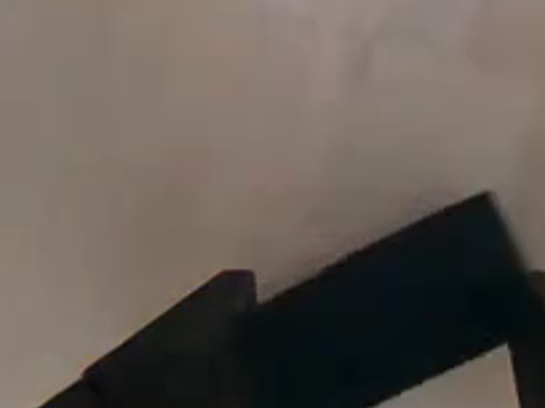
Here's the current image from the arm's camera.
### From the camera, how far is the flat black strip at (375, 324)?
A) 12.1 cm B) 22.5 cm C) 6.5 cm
A)

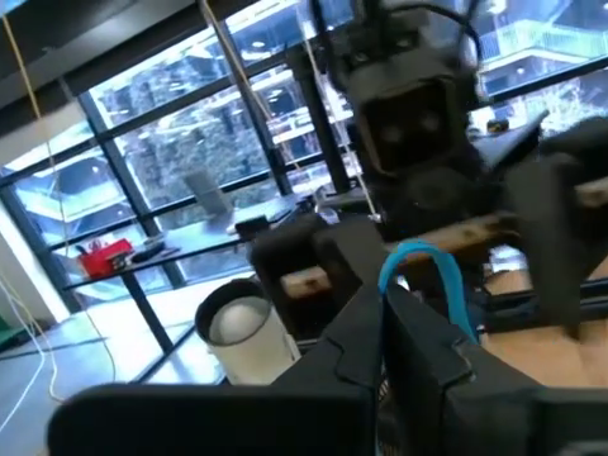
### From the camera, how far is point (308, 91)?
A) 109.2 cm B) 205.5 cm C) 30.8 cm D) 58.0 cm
A)

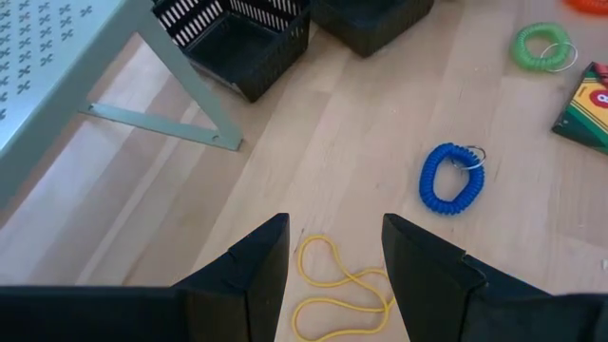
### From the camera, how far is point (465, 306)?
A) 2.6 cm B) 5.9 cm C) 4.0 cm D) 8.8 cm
B)

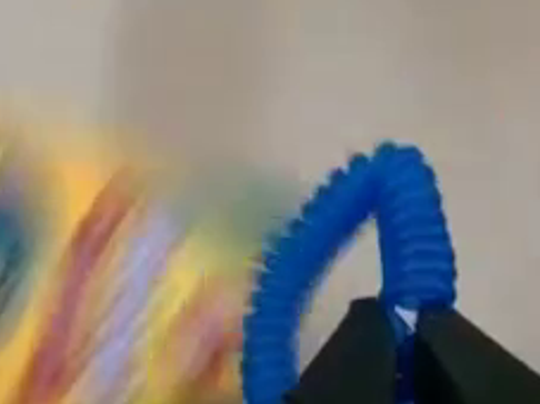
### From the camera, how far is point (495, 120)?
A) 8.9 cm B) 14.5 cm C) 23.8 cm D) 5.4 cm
C)

